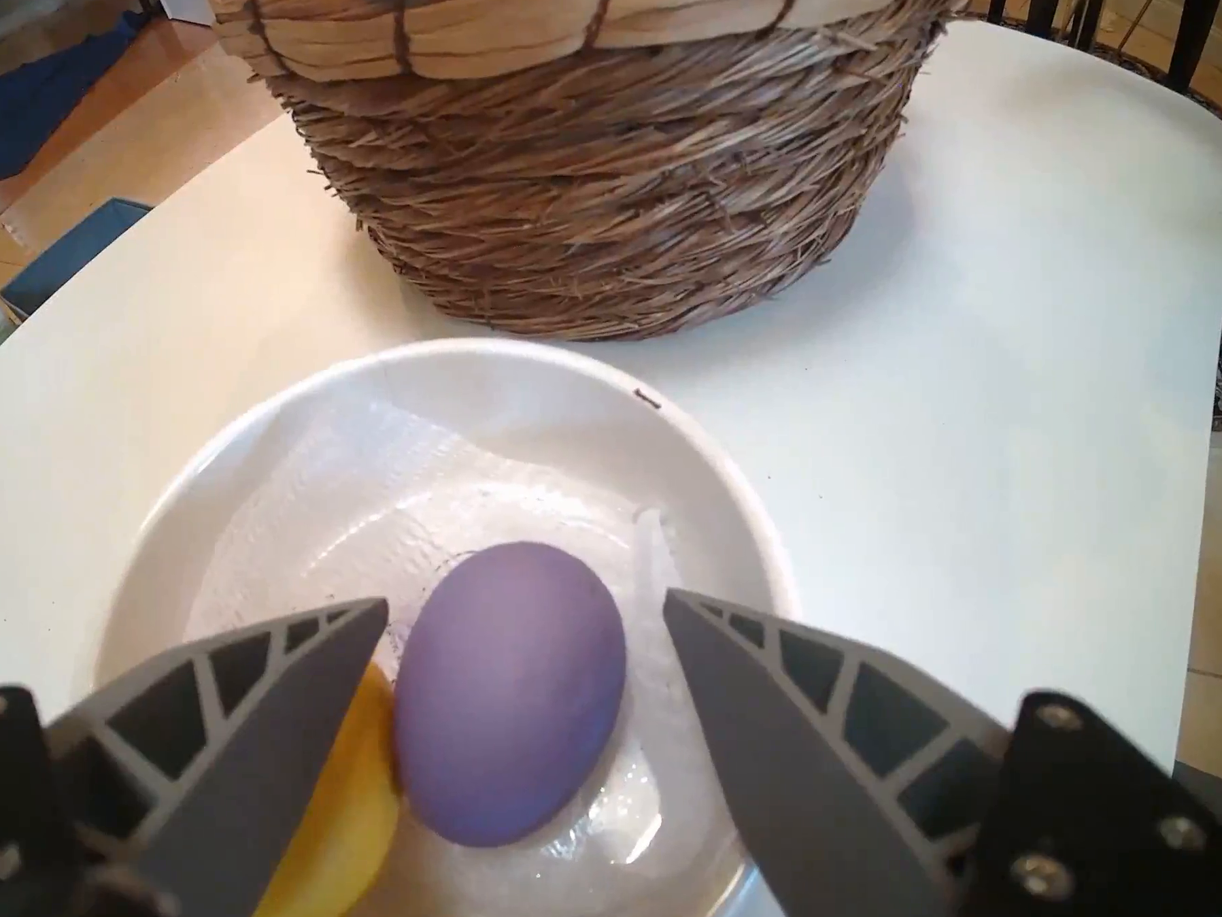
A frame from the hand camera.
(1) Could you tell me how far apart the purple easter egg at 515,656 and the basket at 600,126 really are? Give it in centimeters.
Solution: It's about 11.5 cm.
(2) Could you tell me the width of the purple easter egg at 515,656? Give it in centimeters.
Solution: About 3.9 cm, judging by the image.
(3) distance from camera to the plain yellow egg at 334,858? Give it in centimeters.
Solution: Depth: 10.0 cm.
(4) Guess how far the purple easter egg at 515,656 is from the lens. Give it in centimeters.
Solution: The depth is 11.2 cm.
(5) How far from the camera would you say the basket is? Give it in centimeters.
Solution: Around 14.8 cm.
